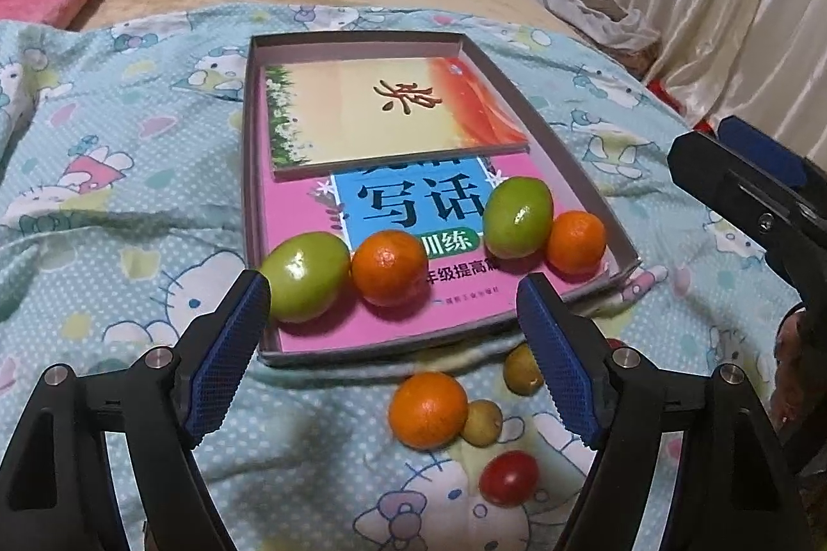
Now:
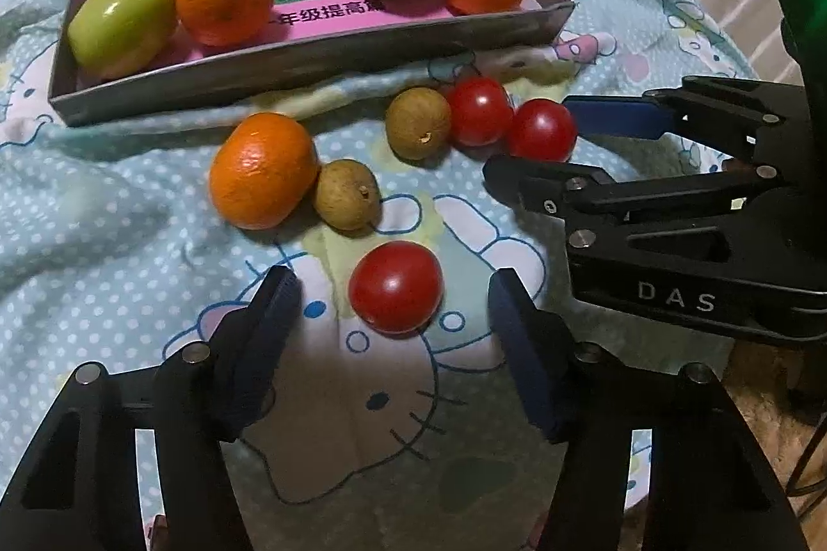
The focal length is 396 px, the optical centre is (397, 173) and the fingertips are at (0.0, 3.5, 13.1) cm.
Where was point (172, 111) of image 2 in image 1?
[357, 364]
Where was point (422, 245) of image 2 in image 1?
[527, 452]
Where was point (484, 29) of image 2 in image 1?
[577, 295]
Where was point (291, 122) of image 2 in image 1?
[447, 378]
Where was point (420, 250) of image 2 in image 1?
[527, 456]
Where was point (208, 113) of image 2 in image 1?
[386, 368]
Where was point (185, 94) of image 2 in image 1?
[371, 355]
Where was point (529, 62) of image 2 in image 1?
[603, 308]
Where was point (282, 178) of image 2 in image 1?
[451, 423]
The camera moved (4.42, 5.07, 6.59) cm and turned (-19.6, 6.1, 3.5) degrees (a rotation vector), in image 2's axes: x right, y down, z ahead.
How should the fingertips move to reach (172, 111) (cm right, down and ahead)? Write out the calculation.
Match in image 1: (357, 364)
Lens distortion: too large to triangulate
Estimated depth ~ 12.1 cm
Right of the camera ~ -7.8 cm
Down from the camera ~ -2.2 cm
Offset = (right, down, depth) - fingertips = (-7.8, -2.2, 12.1) - (0.0, 3.5, 13.1) = (-7.8, -5.7, -1.0) cm
Between the fingers? no
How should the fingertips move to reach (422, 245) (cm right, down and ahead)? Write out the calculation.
Match in image 1: (527, 452)
Lens distortion: too large to triangulate
Estimated depth ~ 12.7 cm
Right of the camera = (x - centre x) * depth / focal length = (422 - 397) * 12.7 / 396 = 0.8 cm
Down from the camera = (y - centre y) * depth / focal length = (245 - 173) * 12.7 / 396 = 2.3 cm
Offset = (right, down, depth) - fingertips = (0.8, 2.3, 12.7) - (0.0, 3.5, 13.1) = (0.8, -1.2, -0.4) cm
Between the fingers? maybe
